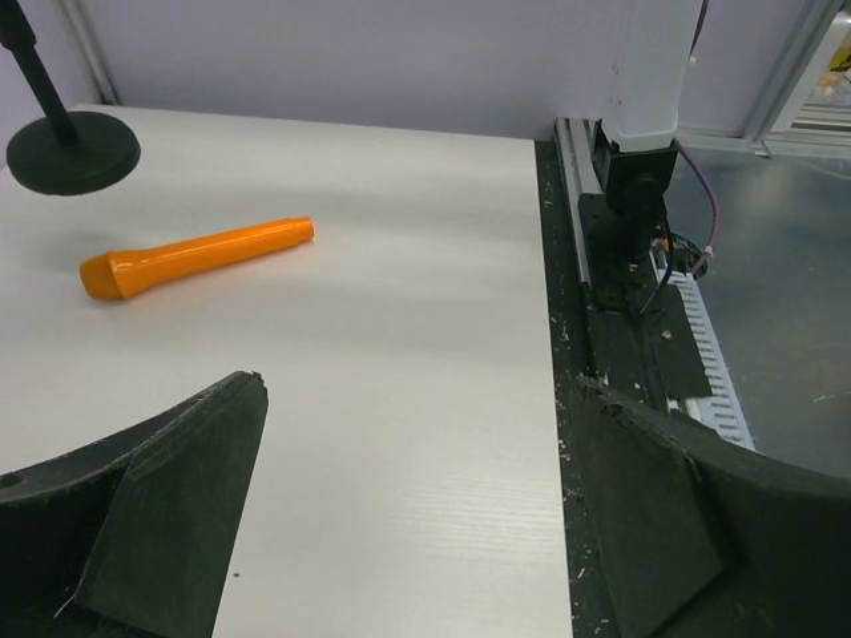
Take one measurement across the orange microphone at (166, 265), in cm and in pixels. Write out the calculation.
Real size ≈ 22.5 cm
Edge pixels: (82, 281), (308, 239)
Size in the image = √((308 − 82)² + (281 − 239)²) = 230 px
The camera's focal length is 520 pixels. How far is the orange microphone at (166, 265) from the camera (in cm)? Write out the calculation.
Distance from the camera = focal length × real size ÷ size in the image = 520 × 22.5 ÷ 230 = 50.9 cm
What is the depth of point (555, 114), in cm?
81.1
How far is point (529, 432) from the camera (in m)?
0.447
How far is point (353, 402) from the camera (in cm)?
45.9
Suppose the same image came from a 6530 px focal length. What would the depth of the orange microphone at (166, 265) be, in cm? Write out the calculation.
Distance from the camera = focal length × real size ÷ size in the image = 6530 × 22.5 ÷ 230 = 638.8 cm
